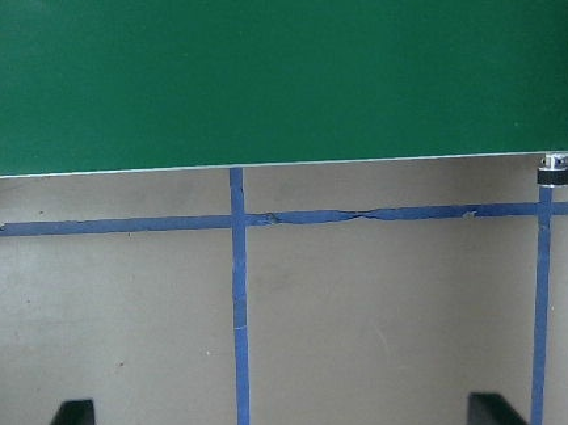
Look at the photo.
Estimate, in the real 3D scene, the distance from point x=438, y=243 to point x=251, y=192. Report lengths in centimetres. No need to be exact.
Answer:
15 centimetres
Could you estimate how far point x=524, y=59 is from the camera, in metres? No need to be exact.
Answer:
0.40 metres
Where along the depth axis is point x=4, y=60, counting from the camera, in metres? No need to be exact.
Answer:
0.36 metres
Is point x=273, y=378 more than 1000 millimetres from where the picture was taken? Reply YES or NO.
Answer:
NO
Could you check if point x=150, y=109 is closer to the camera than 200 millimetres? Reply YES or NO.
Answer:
NO
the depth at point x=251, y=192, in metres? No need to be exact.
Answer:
0.46 metres
